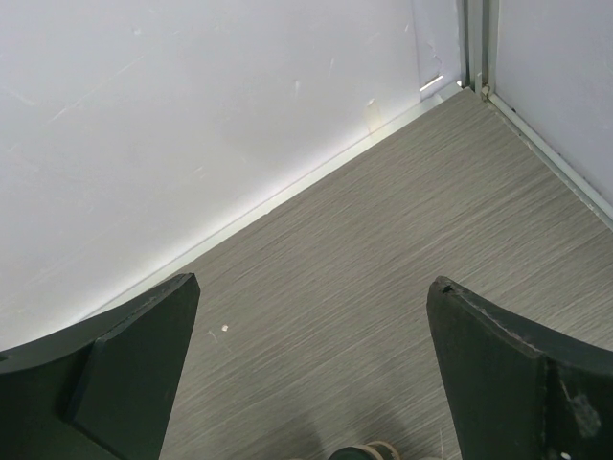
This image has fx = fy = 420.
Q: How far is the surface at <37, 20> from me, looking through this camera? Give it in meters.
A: About 0.295 meters
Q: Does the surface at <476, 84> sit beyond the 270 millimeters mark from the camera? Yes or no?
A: Yes
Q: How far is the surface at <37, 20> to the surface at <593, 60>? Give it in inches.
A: About 16.9 inches
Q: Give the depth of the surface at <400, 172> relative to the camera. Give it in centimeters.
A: About 47.8 centimeters
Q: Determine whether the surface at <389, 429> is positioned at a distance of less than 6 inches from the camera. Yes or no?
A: No
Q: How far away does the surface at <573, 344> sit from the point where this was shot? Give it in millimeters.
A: About 83 millimeters
